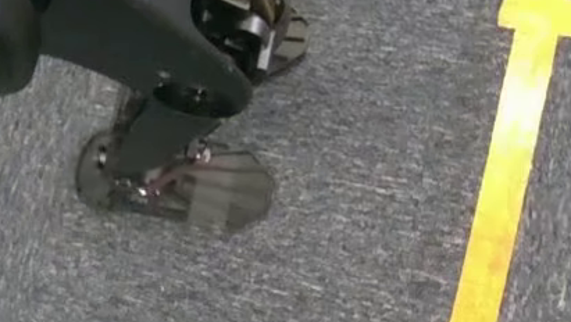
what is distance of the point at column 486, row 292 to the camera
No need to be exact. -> Its depth is about 315 mm.
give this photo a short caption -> dark robot parts over a grey carpet
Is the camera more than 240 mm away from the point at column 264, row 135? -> Yes.
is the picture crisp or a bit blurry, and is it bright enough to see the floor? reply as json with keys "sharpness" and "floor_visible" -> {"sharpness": "a bit blurry", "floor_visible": true}
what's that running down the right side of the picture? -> a strip of yellow tape
